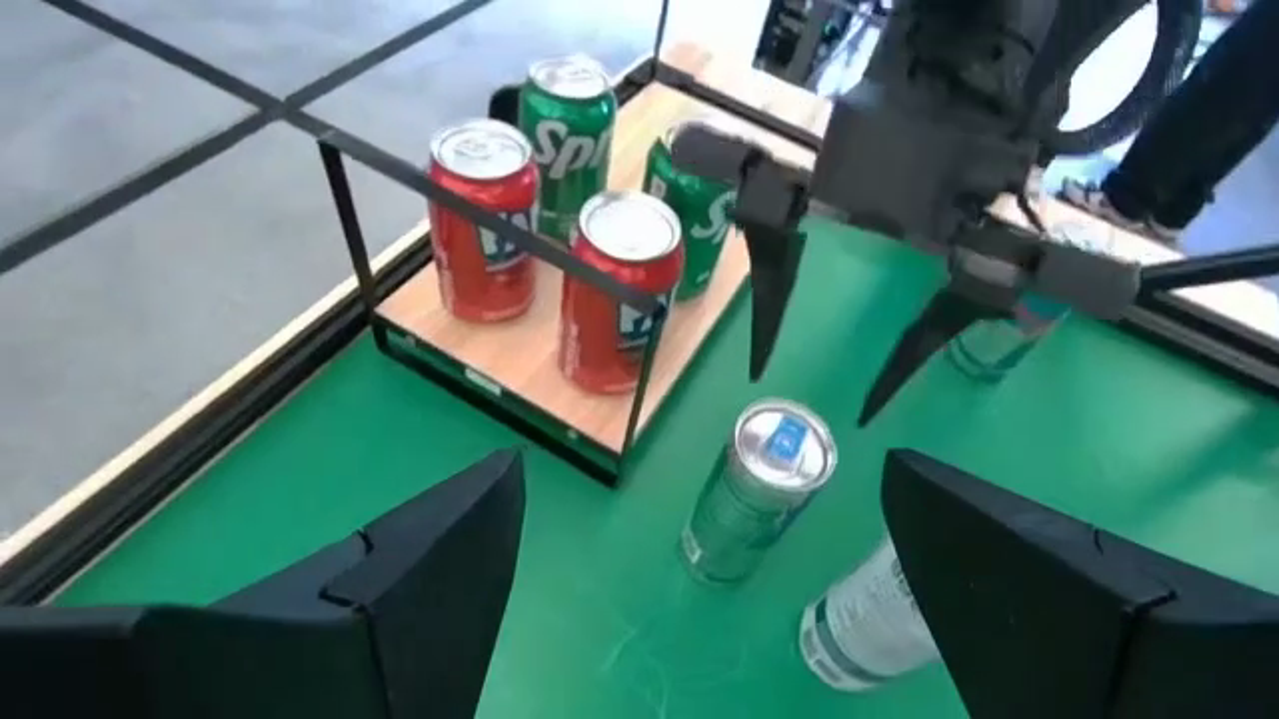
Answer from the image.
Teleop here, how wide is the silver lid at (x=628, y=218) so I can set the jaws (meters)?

0.053 meters.

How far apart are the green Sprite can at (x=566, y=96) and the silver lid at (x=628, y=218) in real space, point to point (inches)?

4.7 inches.

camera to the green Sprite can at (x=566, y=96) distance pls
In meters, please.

0.417 meters.

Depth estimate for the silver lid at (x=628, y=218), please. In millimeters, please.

356 millimeters.

